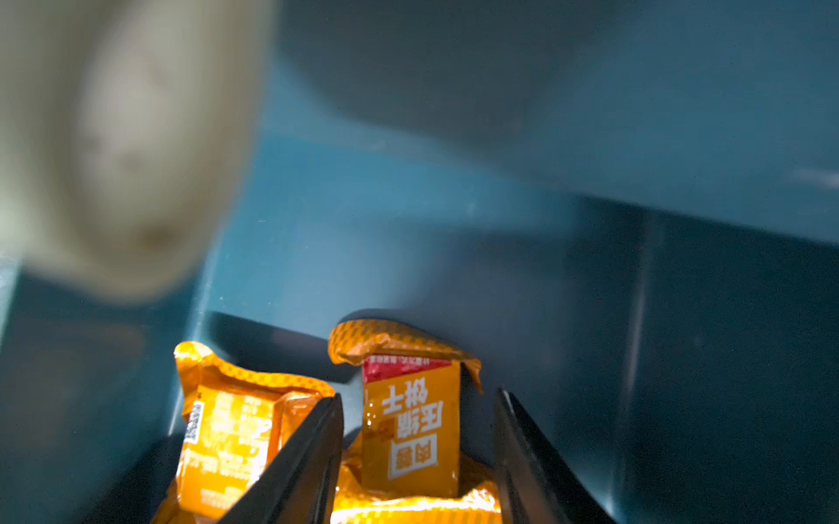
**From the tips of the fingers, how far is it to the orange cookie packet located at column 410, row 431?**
0.005m

